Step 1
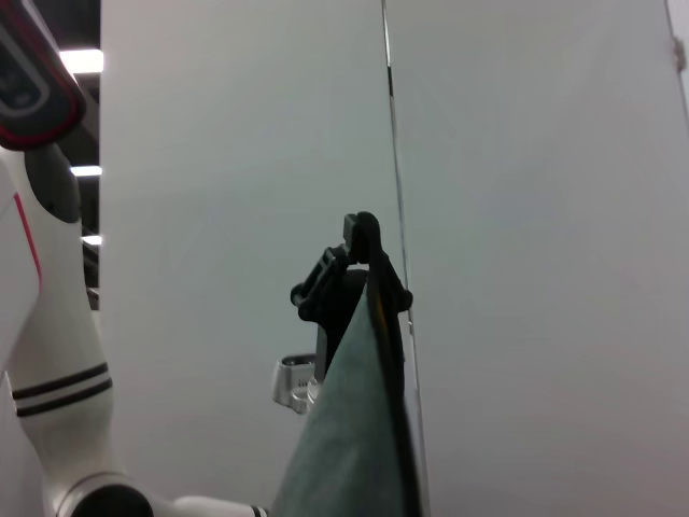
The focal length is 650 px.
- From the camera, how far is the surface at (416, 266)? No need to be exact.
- about 795 mm
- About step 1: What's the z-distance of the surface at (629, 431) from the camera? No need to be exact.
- about 753 mm
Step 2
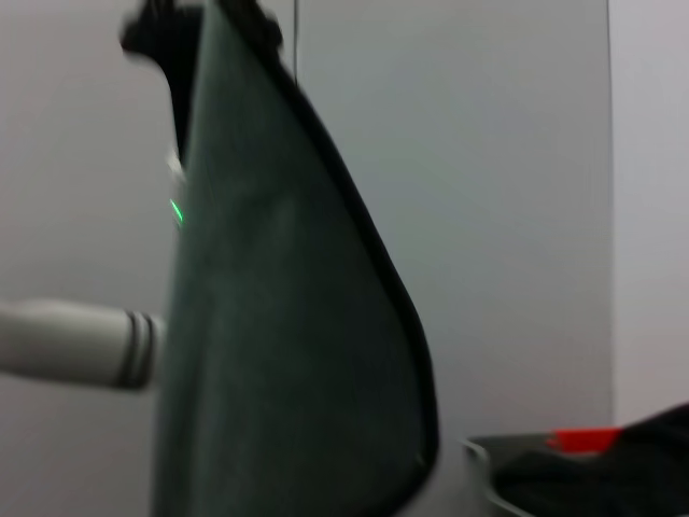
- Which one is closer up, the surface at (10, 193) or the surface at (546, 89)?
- the surface at (10, 193)
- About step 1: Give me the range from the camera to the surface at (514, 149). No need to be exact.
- about 827 mm
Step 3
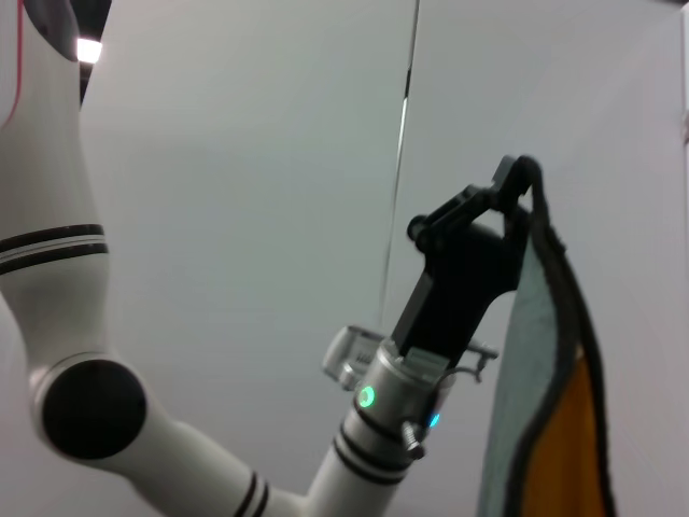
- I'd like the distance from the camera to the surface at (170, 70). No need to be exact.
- about 784 mm
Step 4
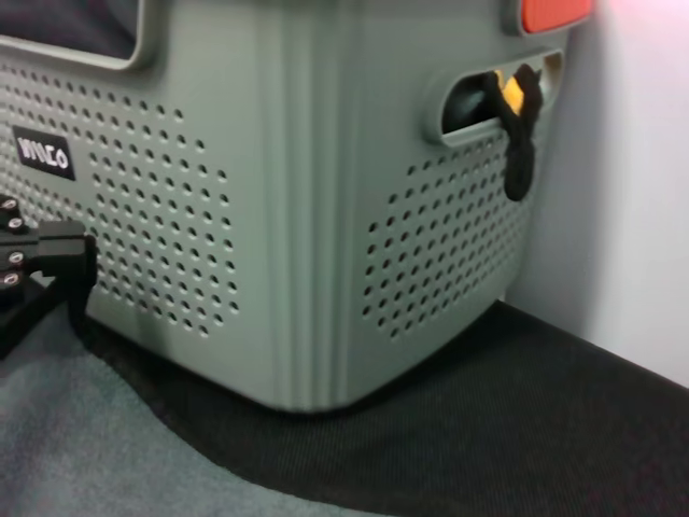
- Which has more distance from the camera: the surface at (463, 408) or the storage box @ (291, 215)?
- the surface at (463, 408)
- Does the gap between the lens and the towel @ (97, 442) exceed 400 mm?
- no
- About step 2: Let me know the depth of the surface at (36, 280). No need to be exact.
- about 666 mm
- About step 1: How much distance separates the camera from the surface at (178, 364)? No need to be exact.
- about 769 mm
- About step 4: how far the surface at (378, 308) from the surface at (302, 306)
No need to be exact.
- about 40 mm
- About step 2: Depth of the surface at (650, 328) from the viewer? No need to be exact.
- about 733 mm
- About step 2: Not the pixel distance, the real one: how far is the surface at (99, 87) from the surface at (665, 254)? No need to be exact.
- about 632 mm
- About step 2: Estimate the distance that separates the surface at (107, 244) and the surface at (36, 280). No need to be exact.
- about 76 mm
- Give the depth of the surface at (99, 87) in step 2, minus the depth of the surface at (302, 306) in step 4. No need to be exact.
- 422 mm
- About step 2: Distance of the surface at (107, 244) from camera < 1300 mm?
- yes
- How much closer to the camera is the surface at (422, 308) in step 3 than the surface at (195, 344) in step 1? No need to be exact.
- 372 mm
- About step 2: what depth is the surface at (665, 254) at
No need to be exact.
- about 714 mm
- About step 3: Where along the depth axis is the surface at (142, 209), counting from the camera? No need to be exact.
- about 725 mm
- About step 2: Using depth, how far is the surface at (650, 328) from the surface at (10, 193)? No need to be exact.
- about 699 mm
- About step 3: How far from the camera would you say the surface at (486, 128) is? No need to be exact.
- about 819 mm
